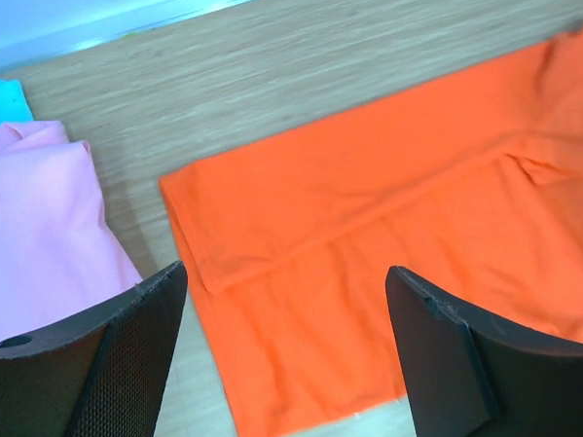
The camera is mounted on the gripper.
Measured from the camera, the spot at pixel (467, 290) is 422 mm away.
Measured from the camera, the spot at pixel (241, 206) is 422 mm away.
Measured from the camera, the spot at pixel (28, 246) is 327 mm away.
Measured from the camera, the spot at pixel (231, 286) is 411 mm away.
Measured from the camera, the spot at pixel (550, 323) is 416 mm away.
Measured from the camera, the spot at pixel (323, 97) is 442 mm away.
